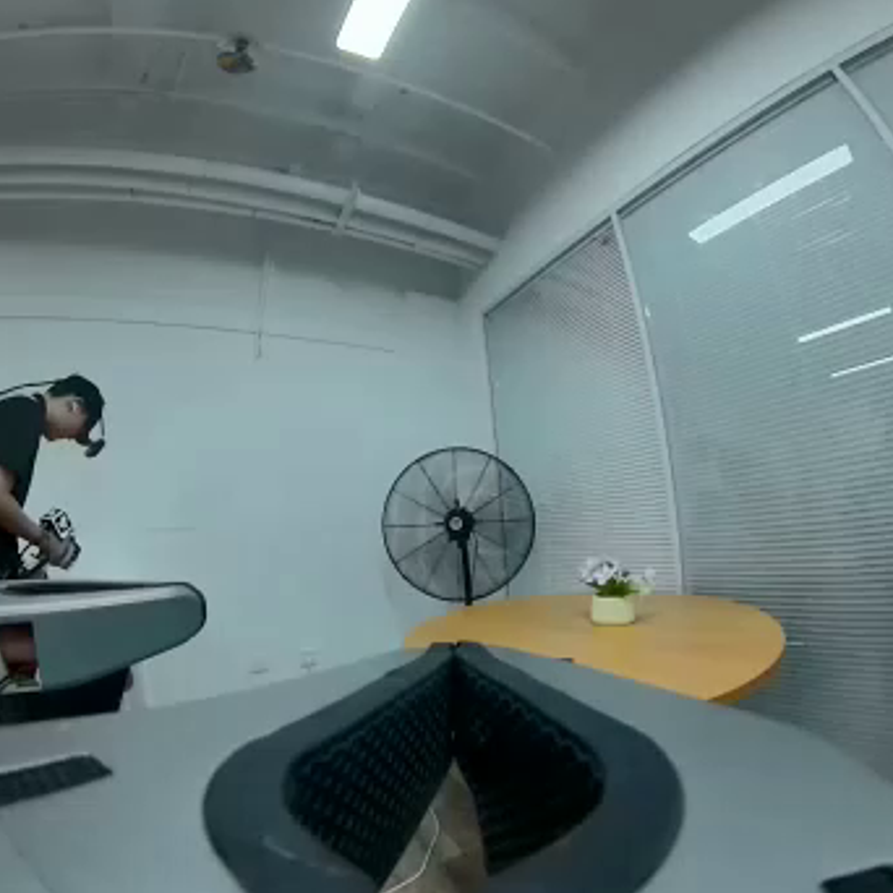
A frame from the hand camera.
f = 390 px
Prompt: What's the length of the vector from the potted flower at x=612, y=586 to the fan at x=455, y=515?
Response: about 108.1 cm

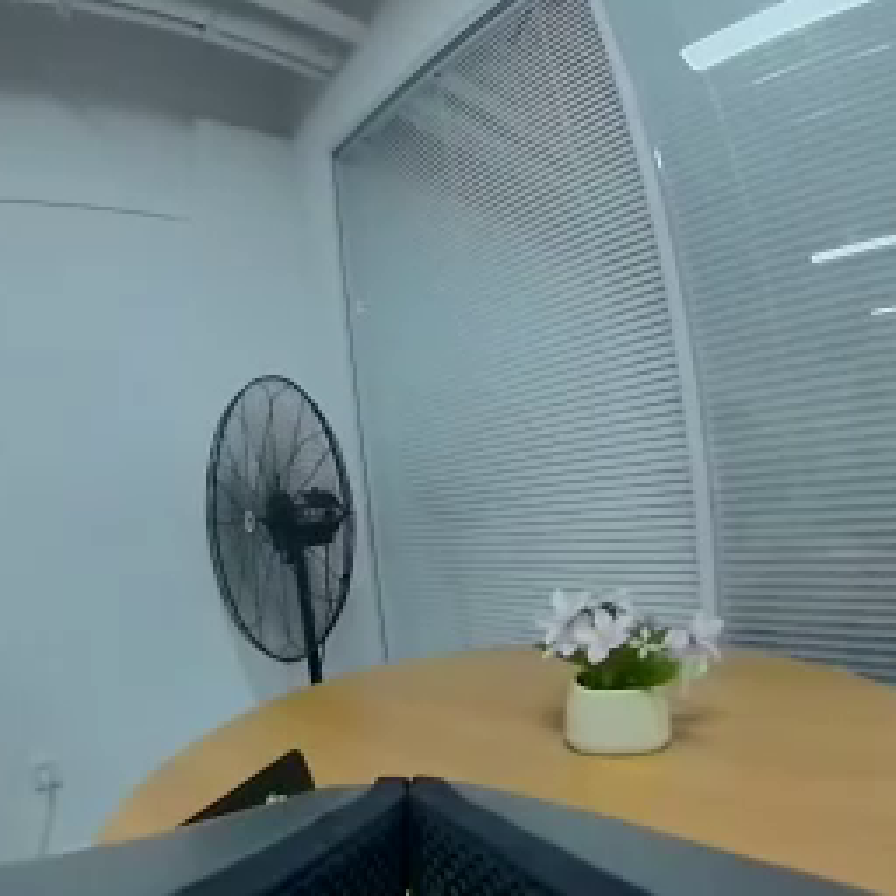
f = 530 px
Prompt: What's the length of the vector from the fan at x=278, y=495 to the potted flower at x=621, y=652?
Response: about 108.4 cm

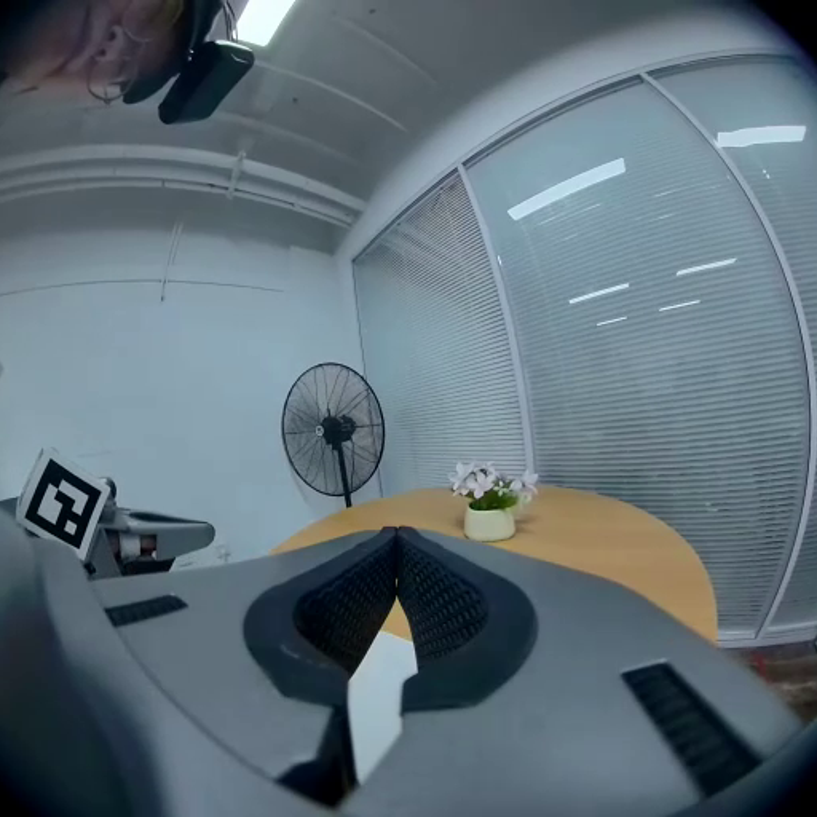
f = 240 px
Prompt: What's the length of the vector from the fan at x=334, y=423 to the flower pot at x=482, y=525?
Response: about 107.5 cm

